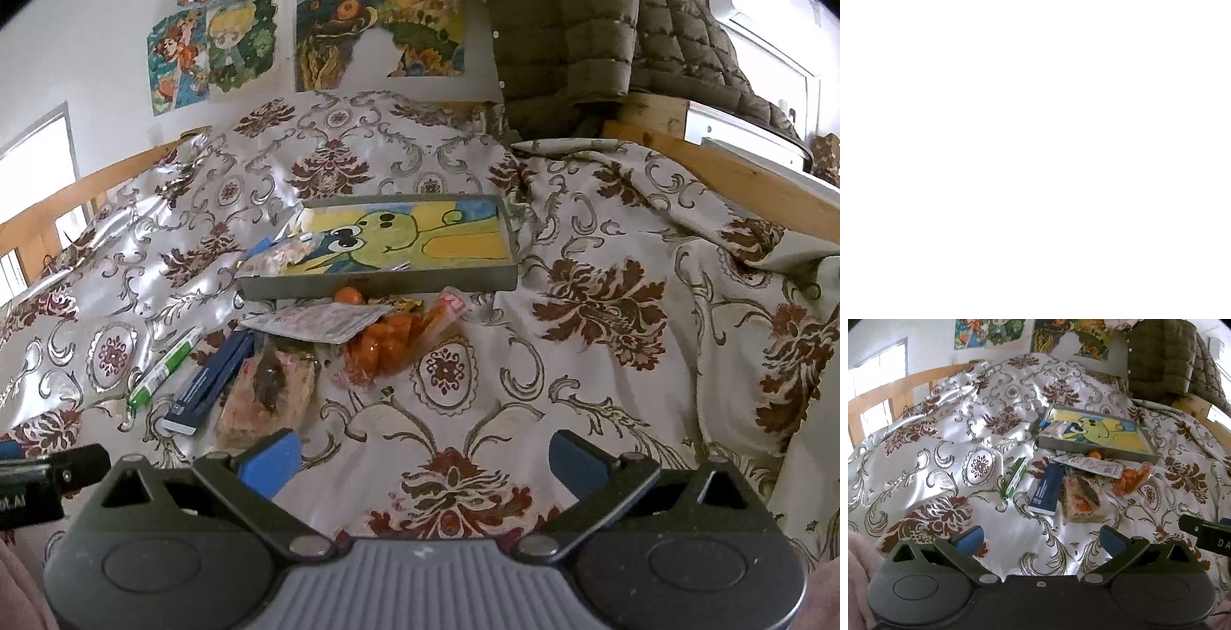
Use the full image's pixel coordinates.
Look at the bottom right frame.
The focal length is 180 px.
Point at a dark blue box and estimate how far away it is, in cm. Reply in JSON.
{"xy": [1046, 489], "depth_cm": 32.9}
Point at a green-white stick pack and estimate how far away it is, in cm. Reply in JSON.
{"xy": [1015, 478], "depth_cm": 32.5}
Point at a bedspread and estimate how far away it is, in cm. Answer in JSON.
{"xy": [944, 453], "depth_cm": 29.1}
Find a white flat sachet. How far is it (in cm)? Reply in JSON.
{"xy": [1092, 465], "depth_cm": 38.9}
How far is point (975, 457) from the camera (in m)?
0.321
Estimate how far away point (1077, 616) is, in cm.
4.2
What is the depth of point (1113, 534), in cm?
10.7
